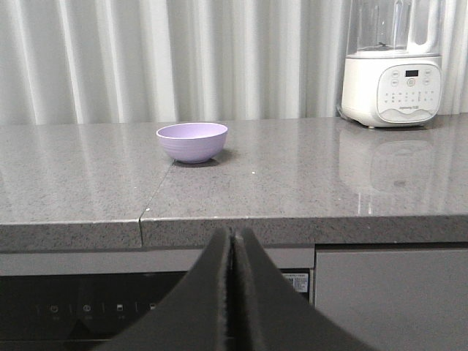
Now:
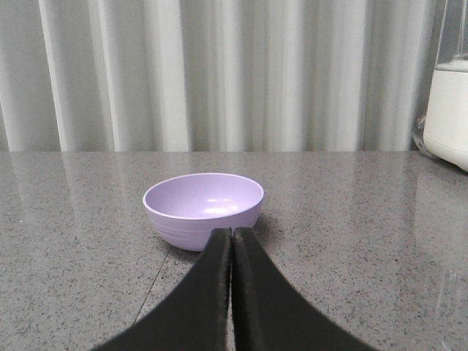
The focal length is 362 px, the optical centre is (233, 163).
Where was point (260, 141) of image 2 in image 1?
[230, 113]
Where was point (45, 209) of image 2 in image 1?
[85, 151]
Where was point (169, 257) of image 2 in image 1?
[173, 165]
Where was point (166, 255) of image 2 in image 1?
[171, 165]
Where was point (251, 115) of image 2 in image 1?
[223, 93]
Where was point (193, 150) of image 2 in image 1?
[179, 120]
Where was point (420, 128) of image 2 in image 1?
[340, 100]
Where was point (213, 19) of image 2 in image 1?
[192, 22]
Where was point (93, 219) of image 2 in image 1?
[120, 154]
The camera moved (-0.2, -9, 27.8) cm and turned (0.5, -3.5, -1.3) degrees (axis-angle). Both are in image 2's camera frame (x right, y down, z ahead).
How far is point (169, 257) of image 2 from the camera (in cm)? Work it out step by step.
In image 1: (173, 165)
Lens distortion: small
With the camera's turn undone = (173, 165) rotated by (-0.5, 3.5, 1.3) degrees = (195, 167)
Shift in y = 167 - 257 = -90 px
Pixels from centre = 167 - 163 = 4 px
Depth = (focal length * move down - pixels from centre * move ahead) / shift = (362 * (-9) - 4 * 27.8) / (-90) = (-3258 - 111.2) / (-90) = -3369.2 / (-90) = 37.4 cm
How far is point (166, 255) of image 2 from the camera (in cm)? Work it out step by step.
In image 1: (171, 165)
Lens distortion: small
With the camera's turn undone = (171, 165) rotated by (-0.5, 3.5, 1.3) degrees = (193, 167)
Shift in y = 167 - 255 = -88 px
Pixels from centre = 167 - 163 = 4 px
Depth = (focal length * move down - pixels from centre * move ahead) / shift = (362 * (-9) - 4 * 27.8) / (-88) = (-3258 - 111.2) / (-88) = -3369.2 / (-88) = 38.3 cm
